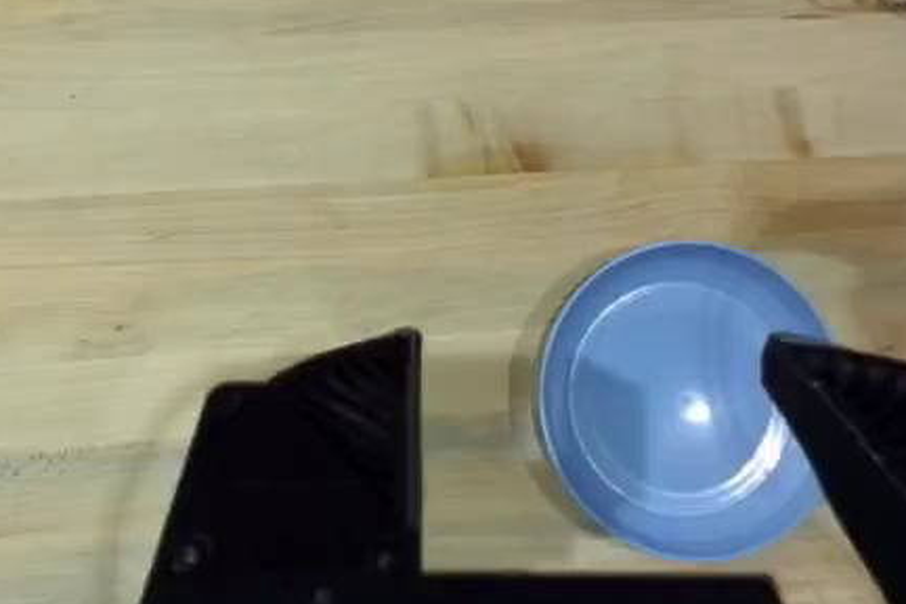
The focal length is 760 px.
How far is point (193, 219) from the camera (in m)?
0.43
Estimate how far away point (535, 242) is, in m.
0.45
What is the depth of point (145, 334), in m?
0.42
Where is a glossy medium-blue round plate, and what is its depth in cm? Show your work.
Pixel: (676, 458)
Endpoints: (676, 556), (684, 244)
Apparent size = √((684 − 676)² + (556 − 244)²) = 312 px
Actual size ≈ 17.5 cm
Distance = focal length × actual size / apparent size = 760 × 17.5 / 312 = 42.6 cm
